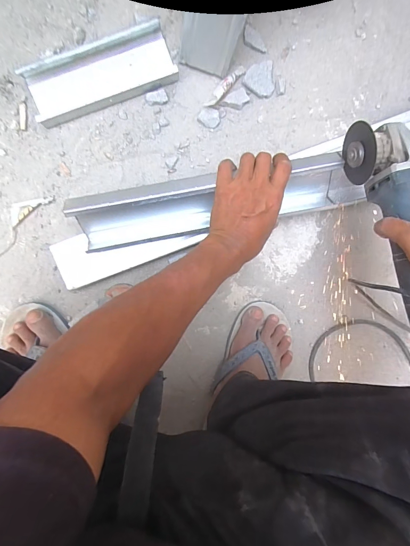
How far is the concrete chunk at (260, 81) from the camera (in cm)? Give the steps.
Opposite edges: (263, 60), (263, 98)
True size ≈ 5.9 cm
Size in pixels = 98 − 60 = 38 px
Focal length ≈ 310 px
Depth = focal length × true size ÷ size in pixels = 310 × 5.9 ÷ 38 = 48.1 cm
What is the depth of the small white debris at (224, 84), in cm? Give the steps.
Opposite edges: (242, 66), (206, 107)
True size ≈ 8.2 cm
Size in pixels = √((242 − 206)² + (107 − 66)²) = 55 px
Depth = focal length × true size ÷ size in pixels = 310 × 8.2 ÷ 55 = 46.2 cm
